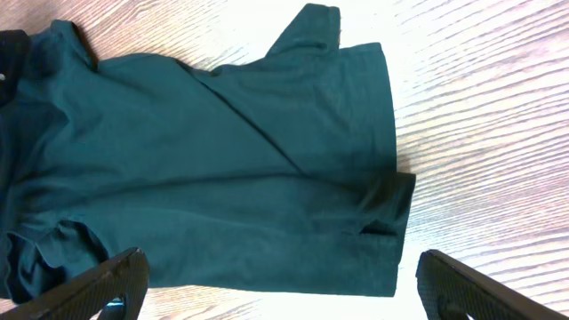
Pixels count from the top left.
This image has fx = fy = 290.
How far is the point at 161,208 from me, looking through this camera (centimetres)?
~35.0 cm
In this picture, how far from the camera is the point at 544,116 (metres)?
~0.254 m
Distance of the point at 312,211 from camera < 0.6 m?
yes
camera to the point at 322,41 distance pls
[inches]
~11.3 in
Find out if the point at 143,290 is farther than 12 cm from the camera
no
